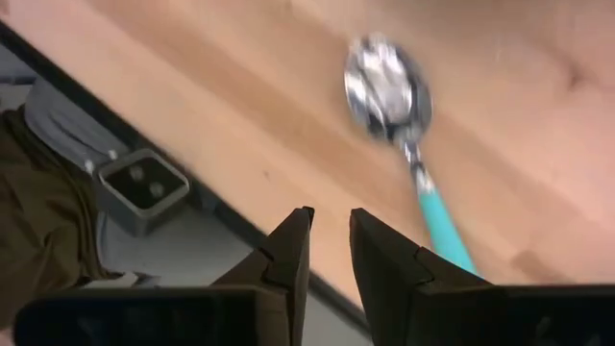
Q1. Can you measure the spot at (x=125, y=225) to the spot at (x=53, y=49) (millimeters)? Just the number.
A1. 163

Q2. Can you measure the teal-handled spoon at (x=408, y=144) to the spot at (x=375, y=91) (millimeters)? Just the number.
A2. 35

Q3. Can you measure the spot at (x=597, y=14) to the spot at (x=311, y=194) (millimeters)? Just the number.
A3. 159

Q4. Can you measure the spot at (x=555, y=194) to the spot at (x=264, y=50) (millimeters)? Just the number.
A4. 170

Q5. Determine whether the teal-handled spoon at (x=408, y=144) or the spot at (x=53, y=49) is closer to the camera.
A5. teal-handled spoon at (x=408, y=144)

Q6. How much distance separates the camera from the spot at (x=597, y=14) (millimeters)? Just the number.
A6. 123

